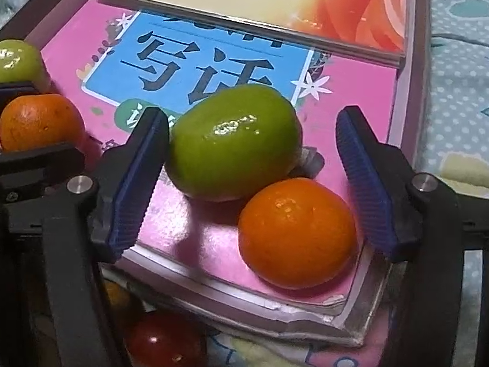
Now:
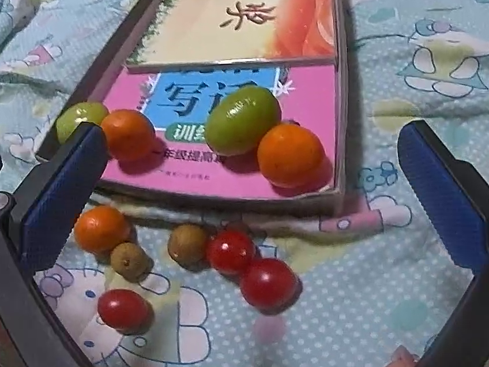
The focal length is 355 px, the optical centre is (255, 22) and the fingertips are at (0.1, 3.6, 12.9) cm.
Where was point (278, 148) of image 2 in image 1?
[279, 237]
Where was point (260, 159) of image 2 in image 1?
[244, 230]
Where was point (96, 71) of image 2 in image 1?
out of view
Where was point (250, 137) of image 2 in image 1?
[237, 182]
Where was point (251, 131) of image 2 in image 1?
[242, 173]
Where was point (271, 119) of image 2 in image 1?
[281, 157]
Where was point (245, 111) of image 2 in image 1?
[240, 137]
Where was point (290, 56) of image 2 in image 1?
[335, 37]
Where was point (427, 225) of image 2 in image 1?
out of view
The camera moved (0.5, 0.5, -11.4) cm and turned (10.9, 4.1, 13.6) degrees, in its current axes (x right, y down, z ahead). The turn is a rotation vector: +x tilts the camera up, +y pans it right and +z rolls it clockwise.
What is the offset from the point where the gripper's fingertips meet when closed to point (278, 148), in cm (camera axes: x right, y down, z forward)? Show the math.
In image 1: (279, 237)
Lens distortion: significant, but it mostly cancels in the depth
With the camera's turn undone = (279, 237) rotated by (-10.9, -4.1, -13.6) degrees = (321, 329)
Shift in y = 329 − 148 = 181 px
Pixels from centre = 329 − 22 = 307 px
Depth = (focal length × move down − pixels from centre × move ahead) ÷ shift = (355 × 0.5 − 307 × (-11.4)) ÷ 181 = (177.5 − (-3499.8)) ÷ 181 = 3677.3 ÷ 181 = 20.3 cm
Right of the camera ≈ 1.4 cm
Down from the camera ≈ 7.5 cm
Offset = (right, down, depth) − fingertips = (1.4, 7.5, 20.3) − (0.1, 3.6, 12.9) = (1.3, 3.9, 7.4) cm
Is that point where the fingertips would close? no
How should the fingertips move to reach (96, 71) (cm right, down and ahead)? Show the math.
In image 1: out of view, so can't triangulate
Depth by eye ≈ 31.2 cm
Right of the camera ≈ -15.2 cm
Down from the camera ≈ 4.6 cm
Offset = (right, down, depth) − fingertips = (-15.2, 4.6, 31.2) − (0.1, 3.6, 12.9) = (-15.3, 1.0, 18.3) cm
Is that point where the fingertips would close? no
